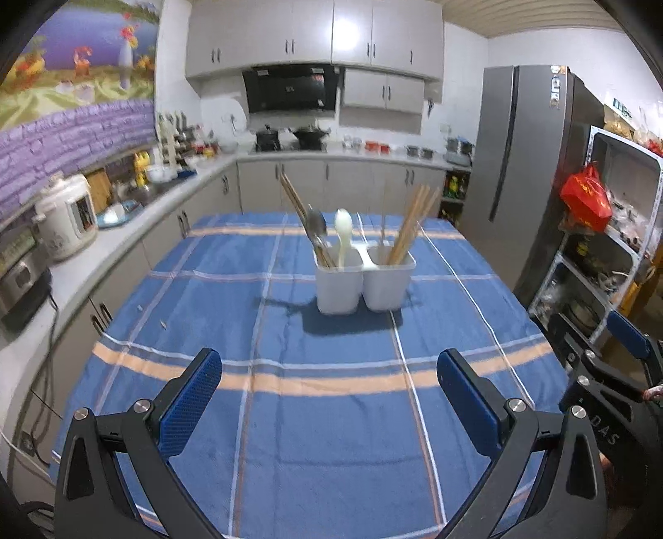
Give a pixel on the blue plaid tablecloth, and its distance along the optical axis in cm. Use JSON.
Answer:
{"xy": [323, 415], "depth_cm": 27.3}

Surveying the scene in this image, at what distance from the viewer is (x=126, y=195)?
1130 mm

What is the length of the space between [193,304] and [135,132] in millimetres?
1660

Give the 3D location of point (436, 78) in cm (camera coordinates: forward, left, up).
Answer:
(175.2, -102.1, 191.7)

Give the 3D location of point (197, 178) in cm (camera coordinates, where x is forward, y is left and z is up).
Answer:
(134.2, 82.8, 60.6)

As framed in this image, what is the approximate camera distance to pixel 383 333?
0.39 meters

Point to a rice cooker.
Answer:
(66, 216)

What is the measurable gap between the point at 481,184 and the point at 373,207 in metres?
1.05

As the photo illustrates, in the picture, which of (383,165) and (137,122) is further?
(383,165)

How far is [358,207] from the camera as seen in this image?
2.36 metres

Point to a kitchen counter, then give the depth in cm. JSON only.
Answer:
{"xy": [124, 224], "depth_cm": 78.9}

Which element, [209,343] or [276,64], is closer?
[209,343]

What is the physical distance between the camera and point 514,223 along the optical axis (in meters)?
1.34

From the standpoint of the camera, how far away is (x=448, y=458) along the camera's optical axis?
218 mm

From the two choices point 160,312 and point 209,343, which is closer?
point 209,343

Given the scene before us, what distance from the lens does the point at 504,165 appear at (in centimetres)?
134.7

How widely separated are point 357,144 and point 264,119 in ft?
3.38

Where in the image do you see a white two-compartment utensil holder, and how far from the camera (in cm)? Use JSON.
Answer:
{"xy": [365, 282], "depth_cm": 39.0}

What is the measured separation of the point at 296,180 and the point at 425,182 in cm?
122.7

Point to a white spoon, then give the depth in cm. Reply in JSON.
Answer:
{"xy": [344, 232], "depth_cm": 40.7}

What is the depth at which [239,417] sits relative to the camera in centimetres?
25.8

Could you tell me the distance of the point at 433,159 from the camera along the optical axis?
234.6cm

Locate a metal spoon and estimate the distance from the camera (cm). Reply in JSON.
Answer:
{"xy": [316, 226], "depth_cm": 37.7}
